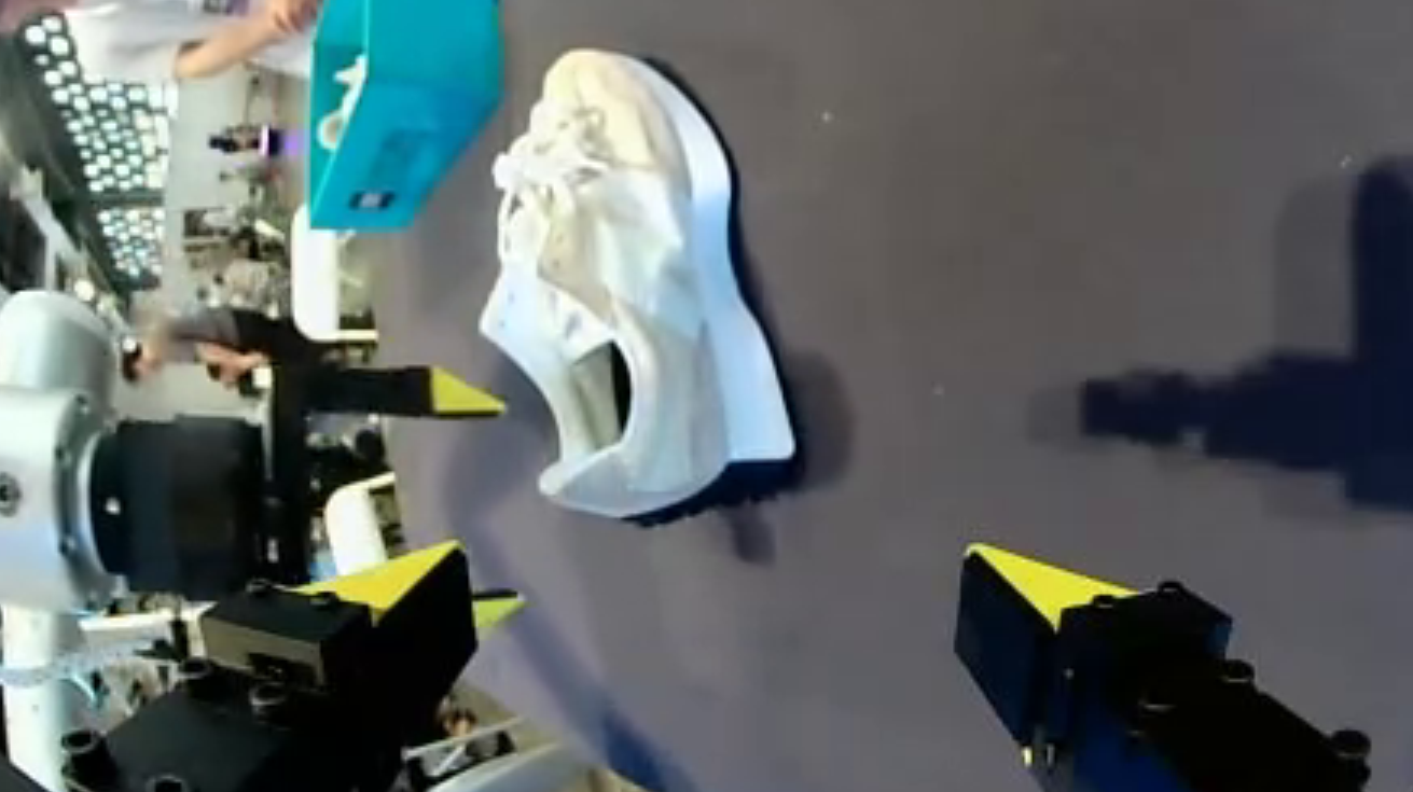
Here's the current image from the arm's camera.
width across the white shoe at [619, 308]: 140 mm.
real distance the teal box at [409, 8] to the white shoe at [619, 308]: 440 mm.
